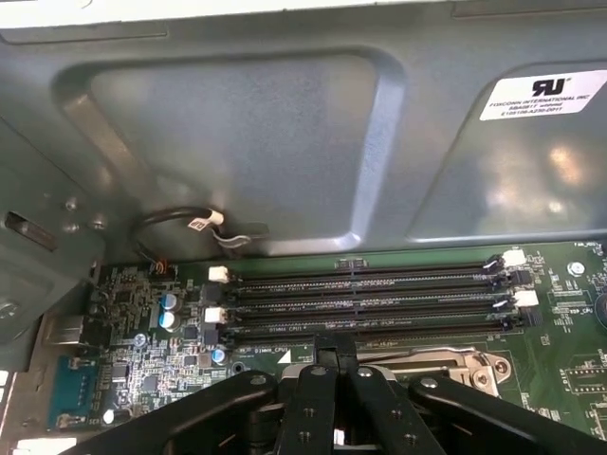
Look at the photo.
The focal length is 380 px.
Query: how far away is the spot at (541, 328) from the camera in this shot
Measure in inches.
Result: Approximately 7.3 in.
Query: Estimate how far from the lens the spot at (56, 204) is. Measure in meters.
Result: Its depth is about 0.136 m.
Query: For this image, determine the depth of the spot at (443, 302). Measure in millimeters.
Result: Around 190 mm.
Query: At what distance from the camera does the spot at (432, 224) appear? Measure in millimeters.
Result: The camera is 178 mm from the spot at (432, 224).
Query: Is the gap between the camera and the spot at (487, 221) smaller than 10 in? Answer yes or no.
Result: Yes.
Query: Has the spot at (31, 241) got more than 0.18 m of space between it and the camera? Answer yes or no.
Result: No.
